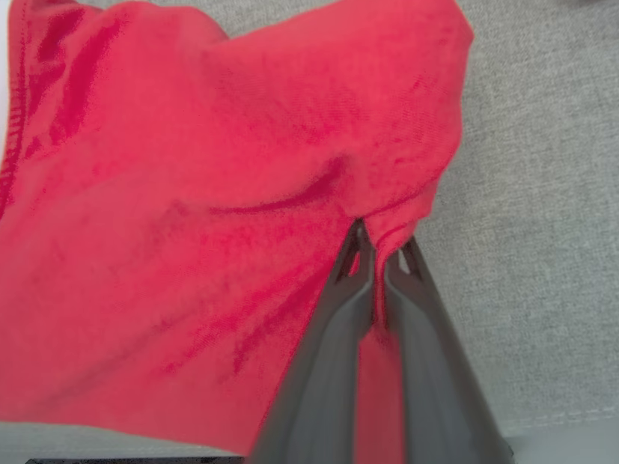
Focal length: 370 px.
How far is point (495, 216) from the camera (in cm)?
14.1
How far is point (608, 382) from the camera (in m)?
0.138
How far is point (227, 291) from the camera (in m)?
0.153
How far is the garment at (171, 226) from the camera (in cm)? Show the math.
Real size ≈ 19.5 cm
Edge pixels: (147, 435), (197, 10)
Size in the image = √((197 − 147)² + (435 − 10)²) = 428 px
Distance from the camera = focal length × real size / size in the image = 370 × 19.5 / 428 = 16.9 cm
